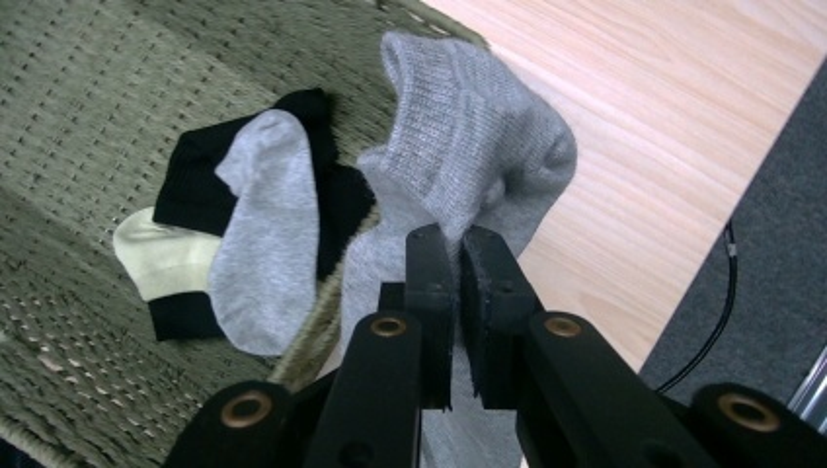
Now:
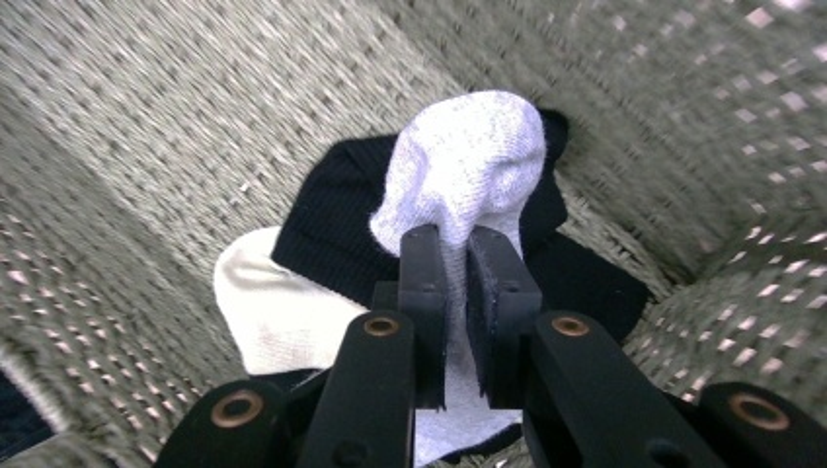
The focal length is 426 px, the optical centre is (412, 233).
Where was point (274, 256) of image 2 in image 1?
[154, 218]
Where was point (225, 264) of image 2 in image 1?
[121, 231]
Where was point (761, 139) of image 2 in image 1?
hidden
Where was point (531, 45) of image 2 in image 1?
[306, 55]
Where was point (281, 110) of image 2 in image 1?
[153, 129]
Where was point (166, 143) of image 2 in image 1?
[77, 168]
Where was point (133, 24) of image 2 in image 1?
[43, 93]
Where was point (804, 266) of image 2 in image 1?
hidden
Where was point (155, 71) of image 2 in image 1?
[62, 121]
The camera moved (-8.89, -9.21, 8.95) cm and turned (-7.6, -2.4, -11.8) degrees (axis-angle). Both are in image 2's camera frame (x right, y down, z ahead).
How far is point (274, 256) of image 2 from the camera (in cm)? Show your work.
Match in image 1: (154, 218)
Lens distortion: small
Corrected for the turn = (154, 218) rotated by (7.6, 2.4, 11.8) degrees = (187, 111)
Parallax in y = 111 − 256 = -145 px
Pixels from centre = 111 − 233 = -122 px
Depth = (focal length × move down − pixels from centre × move ahead) ÷ parallax = (426 × (-9.21) − (-122) × 8.95) ÷ (-145) = (-3923.46 − (-1091.9)) ÷ (-145) = -2831.56 ÷ (-145) = 19.5 cm
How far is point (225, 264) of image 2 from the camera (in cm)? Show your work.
Match in image 1: (121, 231)
Lens distortion: small
Corrected for the turn = (121, 231) rotated by (7.6, 2.4, 11.8) degrees = (154, 118)
Parallax in y = 118 − 264 = -146 px
Pixels from centre = 118 − 233 = -115 px
Depth = (focal length × move down − pixels from centre × move ahead) ÷ parallax = (426 × (-9.21) − (-115) × 8.95) ÷ (-146) = (-3923.46 − (-1029.25)) ÷ (-146) = -2894.21 ÷ (-146) = 19.8 cm
